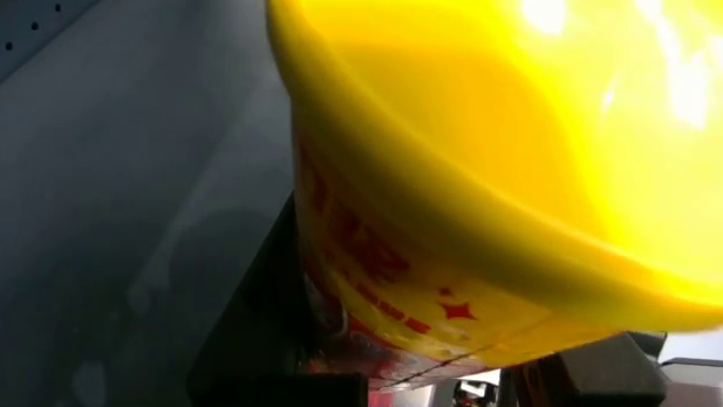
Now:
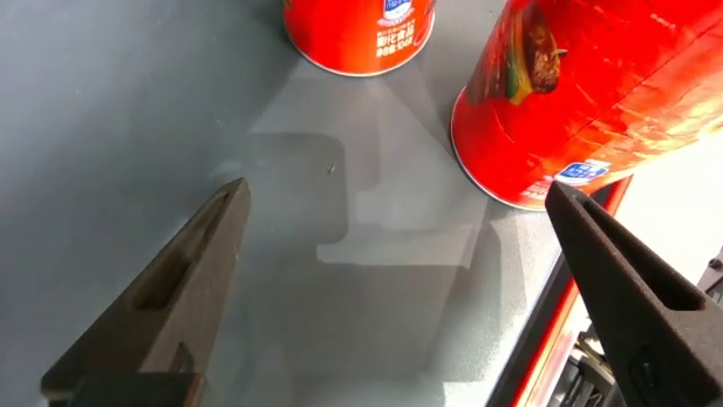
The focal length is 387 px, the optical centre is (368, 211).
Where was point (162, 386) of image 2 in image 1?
on the gripper
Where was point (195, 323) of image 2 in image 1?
on the gripper
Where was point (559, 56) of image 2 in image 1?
moved
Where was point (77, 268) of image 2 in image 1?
out of view
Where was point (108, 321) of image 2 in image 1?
on the gripper
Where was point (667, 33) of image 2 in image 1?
moved
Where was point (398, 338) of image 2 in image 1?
out of view
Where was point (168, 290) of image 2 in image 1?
on the gripper
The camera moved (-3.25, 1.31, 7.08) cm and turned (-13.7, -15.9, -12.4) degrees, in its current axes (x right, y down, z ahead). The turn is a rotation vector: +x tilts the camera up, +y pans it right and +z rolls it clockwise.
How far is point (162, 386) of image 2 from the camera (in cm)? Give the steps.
Same point in image 1: it moves with the camera, so can't triangulate
Depth by eye ≈ 6.3 cm
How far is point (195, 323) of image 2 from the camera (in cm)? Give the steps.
Same point in image 1: it moves with the camera, so can't triangulate
Depth by eye ≈ 8.9 cm
